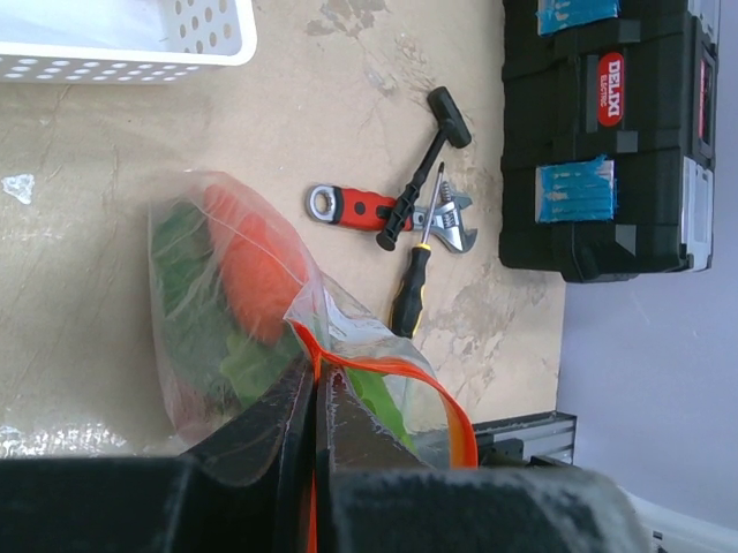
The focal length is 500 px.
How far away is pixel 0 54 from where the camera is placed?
20.4 centimetres

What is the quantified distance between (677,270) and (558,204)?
143 millimetres

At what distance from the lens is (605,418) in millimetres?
828

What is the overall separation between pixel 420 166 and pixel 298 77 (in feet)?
0.52

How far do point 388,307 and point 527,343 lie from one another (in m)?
0.32

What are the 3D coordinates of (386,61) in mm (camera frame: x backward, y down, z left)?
(-501, -216, -17)

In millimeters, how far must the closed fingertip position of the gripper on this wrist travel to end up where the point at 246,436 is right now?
65

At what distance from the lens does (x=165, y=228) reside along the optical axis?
11.94 inches

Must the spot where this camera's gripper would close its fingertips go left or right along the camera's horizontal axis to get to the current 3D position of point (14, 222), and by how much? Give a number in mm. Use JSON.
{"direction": "left", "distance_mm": 191}

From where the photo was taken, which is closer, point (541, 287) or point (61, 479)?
point (61, 479)

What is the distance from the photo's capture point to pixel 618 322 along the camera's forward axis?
2.737ft

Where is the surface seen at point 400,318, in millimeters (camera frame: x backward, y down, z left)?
(-499, 42, -31)

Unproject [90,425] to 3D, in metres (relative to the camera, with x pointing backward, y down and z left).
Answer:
(-0.309, 0.096, 0.179)

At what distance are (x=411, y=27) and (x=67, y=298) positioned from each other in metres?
0.43

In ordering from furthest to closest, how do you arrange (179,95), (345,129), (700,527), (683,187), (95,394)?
(700,527) > (683,187) > (345,129) > (179,95) > (95,394)

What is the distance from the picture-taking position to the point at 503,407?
0.70 metres

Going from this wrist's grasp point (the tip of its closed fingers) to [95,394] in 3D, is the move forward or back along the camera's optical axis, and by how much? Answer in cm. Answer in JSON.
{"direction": "forward", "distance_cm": 16.3}

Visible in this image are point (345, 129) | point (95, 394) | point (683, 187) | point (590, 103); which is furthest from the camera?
point (590, 103)

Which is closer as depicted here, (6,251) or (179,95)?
(6,251)

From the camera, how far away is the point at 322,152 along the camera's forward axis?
0.44 m

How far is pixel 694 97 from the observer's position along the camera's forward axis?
1.792 feet

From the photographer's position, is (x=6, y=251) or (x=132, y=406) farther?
(x=132, y=406)

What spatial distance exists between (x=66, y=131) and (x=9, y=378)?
151 mm

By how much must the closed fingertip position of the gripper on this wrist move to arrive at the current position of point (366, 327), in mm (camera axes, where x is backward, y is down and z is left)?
(-25, -7, -14)

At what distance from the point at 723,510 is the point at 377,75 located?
75.0 centimetres

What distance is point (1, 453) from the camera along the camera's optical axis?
0.27 metres

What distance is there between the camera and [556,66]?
0.60 metres
